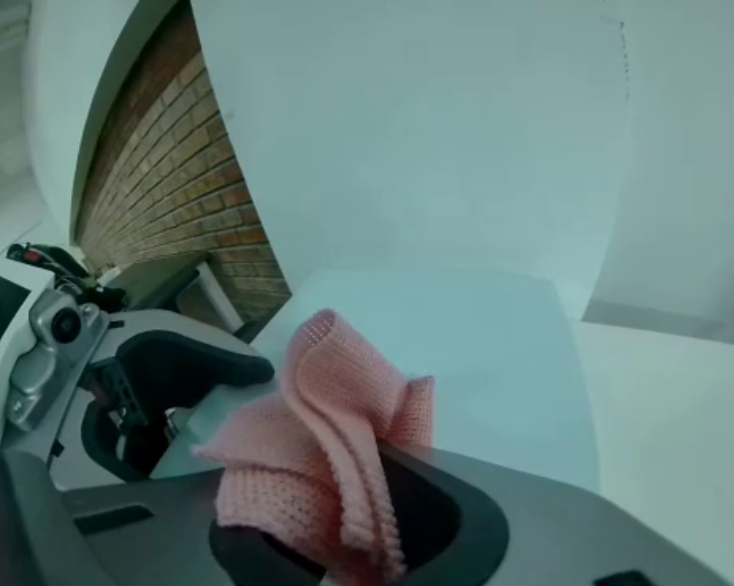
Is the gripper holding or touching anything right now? Yes, it appears to be holding a pink knitted cloth.
What is the distance between the camera and point column 322, row 113? Spell it out. twenty-one centimetres
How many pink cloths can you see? Just one
What is the distance between the camera and point column 536, row 399? Spell it out. eleven centimetres
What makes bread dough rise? Usually yeast
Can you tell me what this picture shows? A gripper has a pink knitted cloth in front of a smooth pale surface, with a brick wall and some grey and black equipment off to the left.
Please report the distance between the lens and the cloth near column 322, row 434. Spell it out. nine centimetres
